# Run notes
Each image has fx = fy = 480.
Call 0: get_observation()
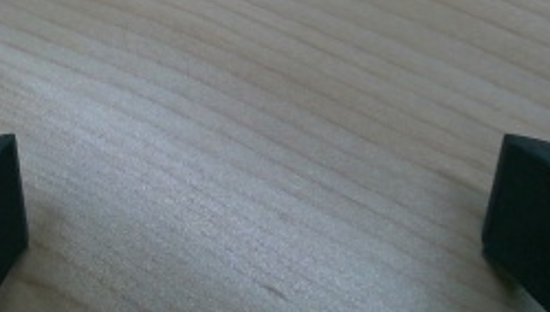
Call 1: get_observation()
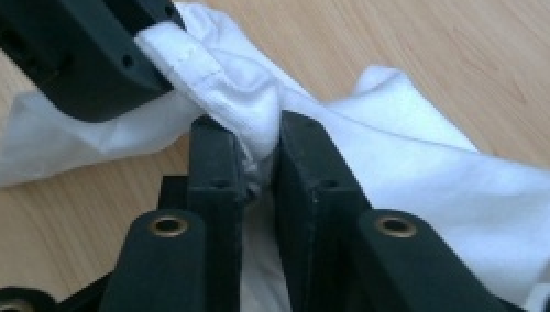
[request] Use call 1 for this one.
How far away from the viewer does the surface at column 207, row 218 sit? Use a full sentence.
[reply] Along the camera's viewing axis, the surface at column 207, row 218 is 7.4 cm out.
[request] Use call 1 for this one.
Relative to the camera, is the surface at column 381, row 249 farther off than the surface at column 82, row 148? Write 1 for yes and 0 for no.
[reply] 0
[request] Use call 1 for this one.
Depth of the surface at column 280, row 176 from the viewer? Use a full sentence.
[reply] Looking through the camera, the surface at column 280, row 176 is about 9.2 cm away.
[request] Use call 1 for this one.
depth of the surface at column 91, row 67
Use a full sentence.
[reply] Seen from the camera, the surface at column 91, row 67 lies at a depth of 8.3 cm.
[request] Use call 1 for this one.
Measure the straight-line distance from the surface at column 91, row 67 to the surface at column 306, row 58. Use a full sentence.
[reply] The estimated distance from the surface at column 306, row 58 to the surface at column 91, row 67 is 17.9 cm.
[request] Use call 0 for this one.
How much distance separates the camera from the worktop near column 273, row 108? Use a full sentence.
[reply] The distance between the camera and the worktop near column 273, row 108 comes out to 11.1 cm.
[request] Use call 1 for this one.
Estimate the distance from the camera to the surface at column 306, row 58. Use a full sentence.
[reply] The surface at column 306, row 58 sits 25.1 cm from the camera.
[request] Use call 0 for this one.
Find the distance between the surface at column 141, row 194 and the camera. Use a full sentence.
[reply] The distance from the camera to the surface at column 141, row 194 is 10.0 cm.
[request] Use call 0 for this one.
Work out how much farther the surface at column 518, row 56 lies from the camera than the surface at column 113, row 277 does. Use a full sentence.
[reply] Along the optical axis, the surface at column 518, row 56 lies beyond the surface at column 113, row 277 by 3.0 cm.
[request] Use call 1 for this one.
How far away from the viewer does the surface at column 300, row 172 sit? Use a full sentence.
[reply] Relative to the camera, the surface at column 300, row 172 sits at a depth of 8.0 cm.
